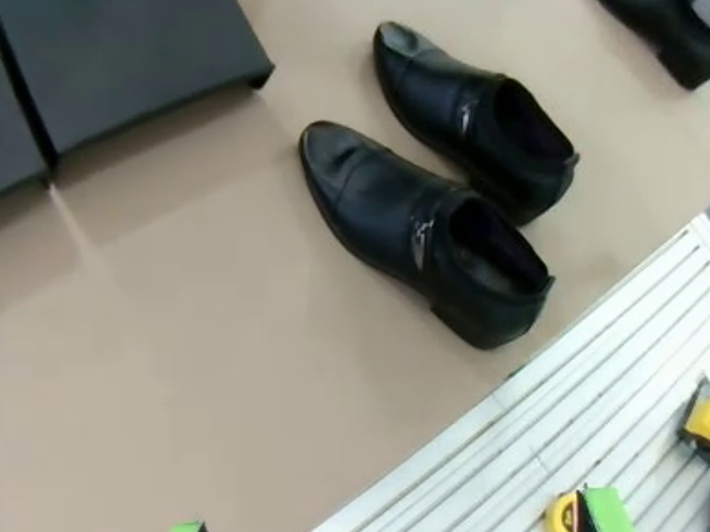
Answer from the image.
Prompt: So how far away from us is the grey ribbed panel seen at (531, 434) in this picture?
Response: 72.9 cm

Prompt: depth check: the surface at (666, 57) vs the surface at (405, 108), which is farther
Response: the surface at (666, 57)

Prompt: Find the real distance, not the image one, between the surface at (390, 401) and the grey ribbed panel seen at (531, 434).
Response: 25.8 cm

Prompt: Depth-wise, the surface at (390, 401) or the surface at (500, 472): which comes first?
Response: the surface at (390, 401)

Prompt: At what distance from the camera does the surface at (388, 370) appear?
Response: 56.5 cm

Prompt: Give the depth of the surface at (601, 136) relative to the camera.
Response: 77.6 cm

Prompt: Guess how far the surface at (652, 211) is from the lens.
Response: 74.9 cm

